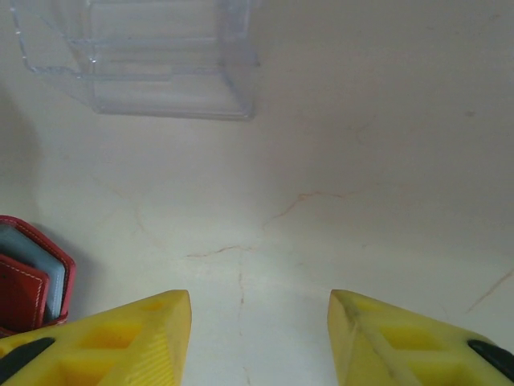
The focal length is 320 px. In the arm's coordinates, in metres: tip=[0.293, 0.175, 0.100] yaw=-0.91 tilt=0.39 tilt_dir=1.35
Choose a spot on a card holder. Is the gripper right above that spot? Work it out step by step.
Card holder: pixel (32, 277)
Spot straight below the gripper: (298, 228)
Offset right in the image ≈ -0.144 m
Offset up in the image ≈ -0.029 m
Image right, in the arm's axes = (cos(yaw), sin(yaw)) = (cos(-0.91), sin(-0.91)) = (0.614, -0.790)
Image up, in the arm's axes = (-sin(yaw), cos(yaw)) = (0.790, 0.614)
Move = offset right × image right + offset up × image up = -0.144 × (0.614, -0.790) + (-0.029) × (0.790, 0.614) = (-0.111, 0.096) m
Target = tip + move = (0.293, 0.175) + (-0.111, 0.096) = (0.182, 0.271) m
Distance to move = √((-0.111)² + 0.096²) = 0.147 m
Lined up (within 0.02 m)? 0.147 ≥ 0.02, so no
